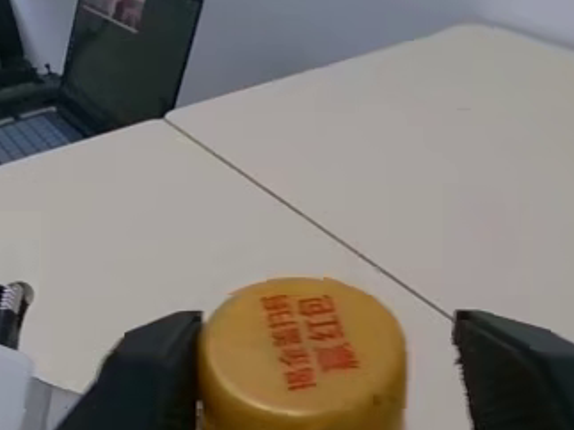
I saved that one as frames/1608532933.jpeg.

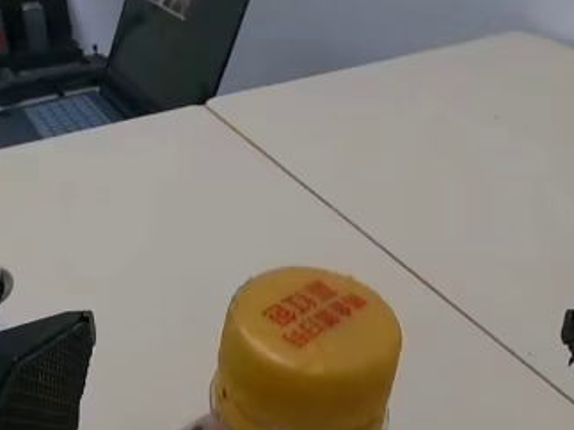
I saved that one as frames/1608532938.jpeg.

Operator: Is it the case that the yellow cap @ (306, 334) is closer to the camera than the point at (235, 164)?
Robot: Yes.
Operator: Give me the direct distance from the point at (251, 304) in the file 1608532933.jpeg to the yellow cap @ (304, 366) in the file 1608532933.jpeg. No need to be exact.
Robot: Approximately 14 mm.
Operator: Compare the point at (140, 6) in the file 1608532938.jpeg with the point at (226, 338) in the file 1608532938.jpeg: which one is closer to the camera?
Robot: The point at (226, 338) in the file 1608532938.jpeg is closest.
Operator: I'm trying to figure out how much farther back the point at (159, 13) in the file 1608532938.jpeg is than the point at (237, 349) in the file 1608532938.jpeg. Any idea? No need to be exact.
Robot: 937 mm farther.
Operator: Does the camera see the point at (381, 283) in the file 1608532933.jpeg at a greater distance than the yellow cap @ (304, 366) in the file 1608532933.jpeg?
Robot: Yes.
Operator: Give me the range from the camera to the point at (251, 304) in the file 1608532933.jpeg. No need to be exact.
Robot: Maybe 95 mm.
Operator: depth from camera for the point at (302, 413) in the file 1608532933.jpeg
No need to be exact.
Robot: Approximately 79 mm.
